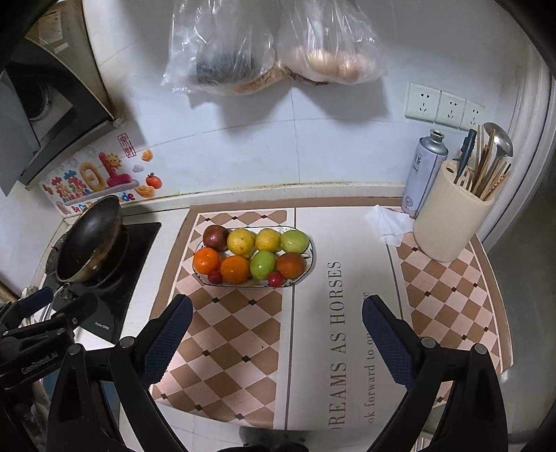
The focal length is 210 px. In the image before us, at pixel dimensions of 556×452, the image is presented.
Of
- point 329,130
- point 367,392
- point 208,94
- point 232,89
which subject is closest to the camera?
point 367,392

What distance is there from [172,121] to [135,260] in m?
0.396

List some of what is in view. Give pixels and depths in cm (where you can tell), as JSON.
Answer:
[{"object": "cream utensil holder", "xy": [451, 222], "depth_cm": 33.1}, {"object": "spray can", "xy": [423, 174], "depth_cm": 40.1}, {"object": "oval glass plate", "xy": [309, 257]}, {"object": "crumpled tissue", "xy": [389, 222], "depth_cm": 48.6}]

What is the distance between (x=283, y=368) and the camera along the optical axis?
13.15 inches

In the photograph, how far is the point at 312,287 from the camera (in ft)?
1.405

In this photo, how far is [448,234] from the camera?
35.2cm

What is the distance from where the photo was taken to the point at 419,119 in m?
0.368

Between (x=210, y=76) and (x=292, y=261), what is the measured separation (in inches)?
14.02

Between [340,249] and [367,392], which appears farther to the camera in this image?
[340,249]

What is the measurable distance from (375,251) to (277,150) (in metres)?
0.333

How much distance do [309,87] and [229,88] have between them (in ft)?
0.529

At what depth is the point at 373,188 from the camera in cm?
54.4

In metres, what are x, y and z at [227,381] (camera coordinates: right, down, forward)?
(-0.092, 0.268, 0.324)

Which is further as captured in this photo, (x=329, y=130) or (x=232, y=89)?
(x=329, y=130)

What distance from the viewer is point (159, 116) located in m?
0.405

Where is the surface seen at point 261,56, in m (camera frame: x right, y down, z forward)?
(-0.025, -0.298, 0.263)

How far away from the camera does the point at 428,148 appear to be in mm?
357

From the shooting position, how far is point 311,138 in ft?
1.499
